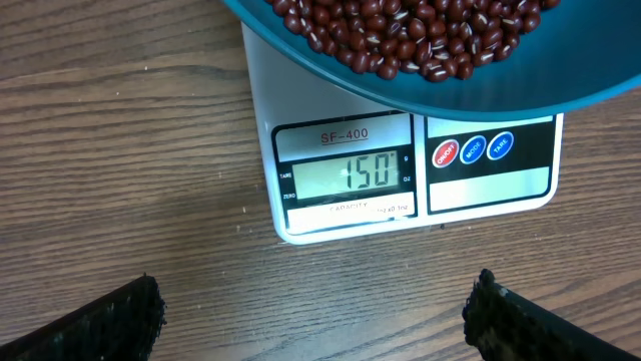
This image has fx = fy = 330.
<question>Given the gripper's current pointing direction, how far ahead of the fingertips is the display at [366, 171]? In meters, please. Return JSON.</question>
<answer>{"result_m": 0.077}</answer>
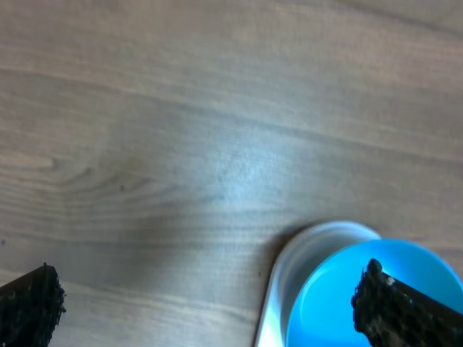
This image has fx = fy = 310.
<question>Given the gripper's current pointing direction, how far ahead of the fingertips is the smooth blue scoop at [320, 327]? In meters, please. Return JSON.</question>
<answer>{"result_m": 0.150}</answer>
